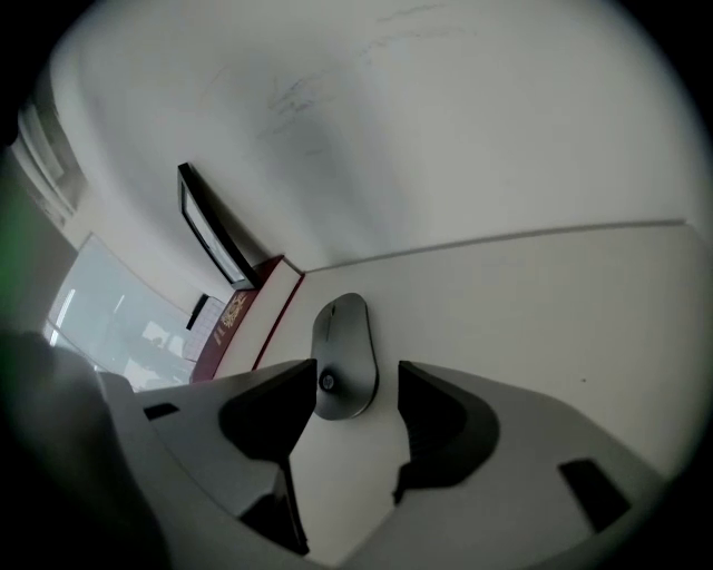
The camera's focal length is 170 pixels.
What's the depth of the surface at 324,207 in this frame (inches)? I'd estimate 6.0 inches.
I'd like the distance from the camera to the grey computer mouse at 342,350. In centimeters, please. 11.5 centimeters, roughly.
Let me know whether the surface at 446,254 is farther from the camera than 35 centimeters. No.
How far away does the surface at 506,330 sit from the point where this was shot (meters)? Somewhere near 0.082 meters.
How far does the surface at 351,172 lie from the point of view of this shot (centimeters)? About 11.6 centimeters.
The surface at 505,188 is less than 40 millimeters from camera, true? No.
